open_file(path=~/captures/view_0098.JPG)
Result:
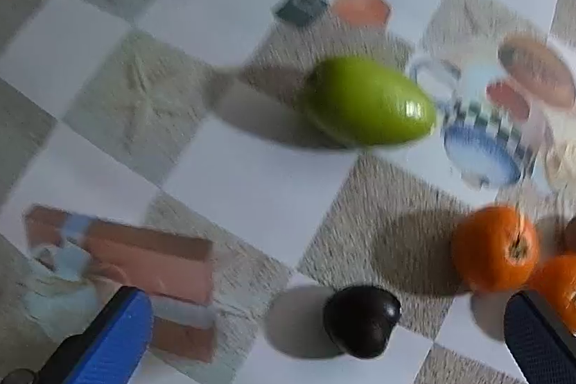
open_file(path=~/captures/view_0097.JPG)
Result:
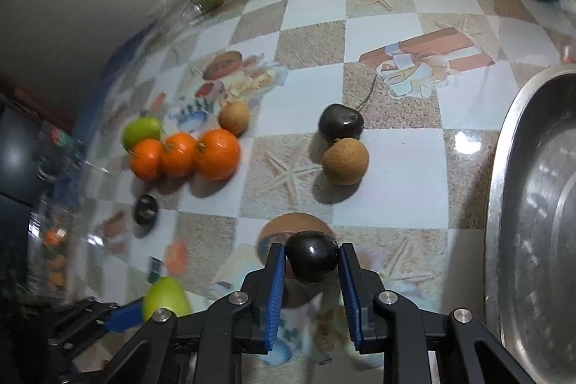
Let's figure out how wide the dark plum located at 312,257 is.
0.025 metres

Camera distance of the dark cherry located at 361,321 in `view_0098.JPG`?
0.147 metres

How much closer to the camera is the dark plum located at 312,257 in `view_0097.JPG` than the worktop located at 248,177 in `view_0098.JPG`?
0.064 metres

